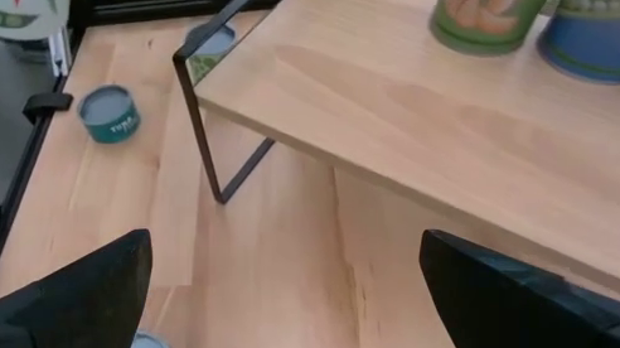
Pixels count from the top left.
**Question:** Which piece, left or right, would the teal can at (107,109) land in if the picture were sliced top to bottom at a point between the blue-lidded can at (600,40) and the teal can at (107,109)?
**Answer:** left

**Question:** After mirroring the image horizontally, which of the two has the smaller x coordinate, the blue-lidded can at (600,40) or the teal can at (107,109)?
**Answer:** the blue-lidded can

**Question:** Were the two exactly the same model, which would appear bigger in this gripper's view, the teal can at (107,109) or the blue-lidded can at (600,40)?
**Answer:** the blue-lidded can

